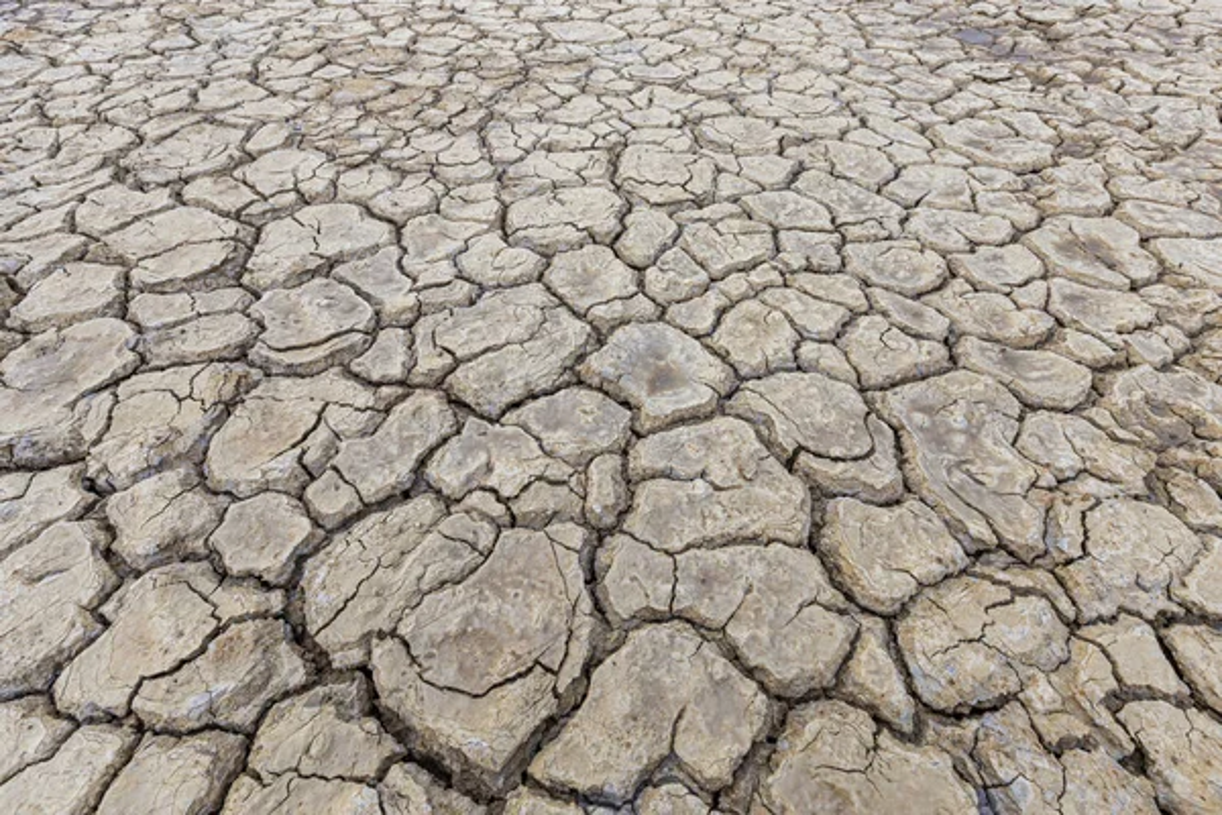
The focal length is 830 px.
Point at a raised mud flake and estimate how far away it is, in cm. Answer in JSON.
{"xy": [491, 655], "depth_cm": 77.9}
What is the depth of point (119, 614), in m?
0.801
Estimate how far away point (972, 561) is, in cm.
85.1
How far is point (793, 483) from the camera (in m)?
0.929
